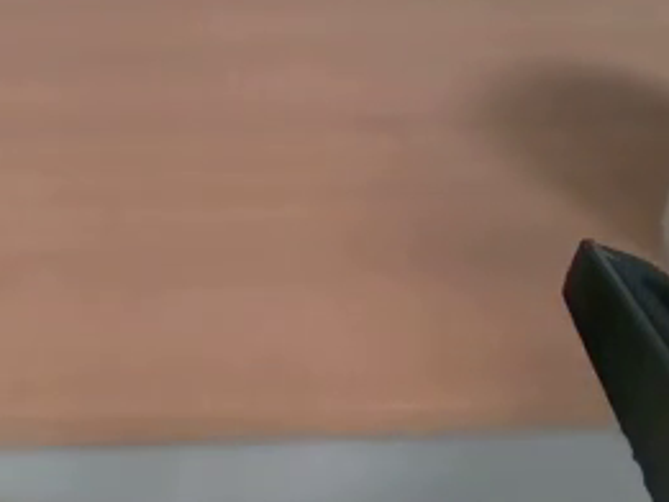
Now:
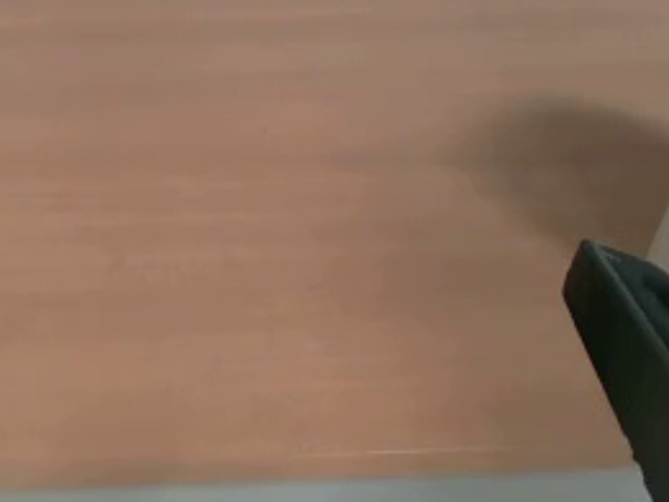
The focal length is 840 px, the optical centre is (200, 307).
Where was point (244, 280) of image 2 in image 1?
[247, 240]
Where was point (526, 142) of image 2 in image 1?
[535, 106]
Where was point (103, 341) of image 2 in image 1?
[102, 300]
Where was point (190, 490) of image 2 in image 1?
[193, 448]
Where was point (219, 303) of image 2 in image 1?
[221, 262]
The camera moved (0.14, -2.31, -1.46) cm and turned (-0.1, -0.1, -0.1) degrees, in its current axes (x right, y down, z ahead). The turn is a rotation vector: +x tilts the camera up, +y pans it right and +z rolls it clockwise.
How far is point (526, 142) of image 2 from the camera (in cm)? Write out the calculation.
Match in image 1: (535, 106)
Lens distortion: small
With the camera's turn undone = (535, 106) rotated by (0.1, 0.1, 0.1) degrees = (537, 105)
Shift in y = 105 - 142 = -37 px
Pixels from centre = 105 - 307 = -202 px
Depth = (focal length * move down - pixels from centre * move ahead) / shift = (840 * (-2.31) - (-202) * (-1.46)) / (-37) = (-1940.4 - 294.92) / (-37) = -2235.32 / (-37) = 60.4 cm
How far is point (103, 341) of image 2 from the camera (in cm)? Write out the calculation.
Match in image 1: (102, 300)
Lens distortion: small
With the camera's turn undone = (102, 300) rotated by (0.1, 0.1, 0.1) degrees = (103, 298)
Shift in y = 298 - 341 = -43 px
Pixels from centre = 298 - 307 = -9 px
Depth = (focal length * move down - pixels from centre * move ahead) / shift = (840 * (-2.31) - (-9) * (-1.46)) / (-43) = (-1940.4 - 13.14) / (-43) = -1953.54 / (-43) = 45.4 cm
